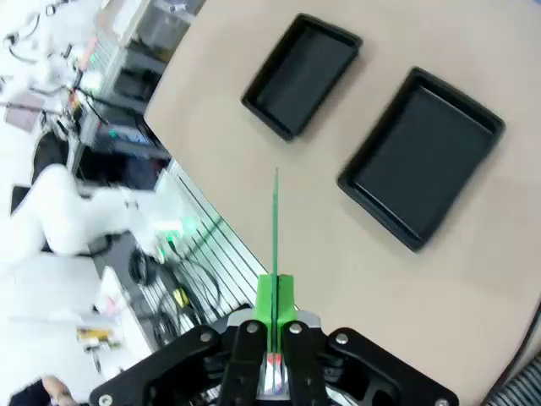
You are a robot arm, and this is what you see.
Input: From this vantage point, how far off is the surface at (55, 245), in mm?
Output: about 541 mm
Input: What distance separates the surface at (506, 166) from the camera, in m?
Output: about 0.277 m
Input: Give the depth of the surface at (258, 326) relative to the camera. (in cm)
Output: about 10.6 cm
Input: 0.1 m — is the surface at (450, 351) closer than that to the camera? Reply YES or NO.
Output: NO
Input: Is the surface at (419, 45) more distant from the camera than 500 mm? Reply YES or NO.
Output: NO
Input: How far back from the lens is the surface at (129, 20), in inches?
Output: about 49.2 in
